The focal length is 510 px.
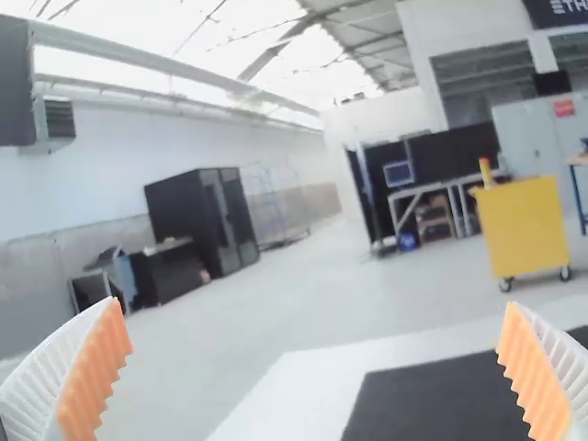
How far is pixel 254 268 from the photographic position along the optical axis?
26.216ft

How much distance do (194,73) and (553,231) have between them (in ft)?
21.509

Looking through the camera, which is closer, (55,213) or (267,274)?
(55,213)

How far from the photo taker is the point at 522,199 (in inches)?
142.07

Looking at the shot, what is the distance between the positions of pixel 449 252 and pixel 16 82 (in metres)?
5.505

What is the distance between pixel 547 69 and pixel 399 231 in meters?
3.303

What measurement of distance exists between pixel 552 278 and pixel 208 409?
2801 millimetres

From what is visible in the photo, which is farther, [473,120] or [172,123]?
[172,123]

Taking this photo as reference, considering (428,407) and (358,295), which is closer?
(428,407)

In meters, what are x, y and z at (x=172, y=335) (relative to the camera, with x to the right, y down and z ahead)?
(-1.497, 1.097, 4.974)

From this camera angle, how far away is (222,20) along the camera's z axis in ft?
23.942

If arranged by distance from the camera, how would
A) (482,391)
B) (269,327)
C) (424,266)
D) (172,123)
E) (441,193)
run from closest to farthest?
(482,391)
(269,327)
(424,266)
(441,193)
(172,123)

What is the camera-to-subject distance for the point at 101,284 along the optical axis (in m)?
6.218

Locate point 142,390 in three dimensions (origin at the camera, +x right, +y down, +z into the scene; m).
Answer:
(-1.310, 1.213, 3.442)

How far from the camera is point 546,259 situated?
3.602 meters

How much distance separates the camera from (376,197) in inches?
280.58

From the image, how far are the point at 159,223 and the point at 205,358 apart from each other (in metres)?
4.153

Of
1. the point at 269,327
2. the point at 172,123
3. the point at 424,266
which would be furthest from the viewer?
the point at 172,123

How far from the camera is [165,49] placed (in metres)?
7.437

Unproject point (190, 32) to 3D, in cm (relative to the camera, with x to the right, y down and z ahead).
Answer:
(-202.0, -315.2, 733.7)

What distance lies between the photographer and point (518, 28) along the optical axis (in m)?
6.450

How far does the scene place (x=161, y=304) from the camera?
6.642 metres

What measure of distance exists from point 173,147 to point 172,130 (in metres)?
0.301
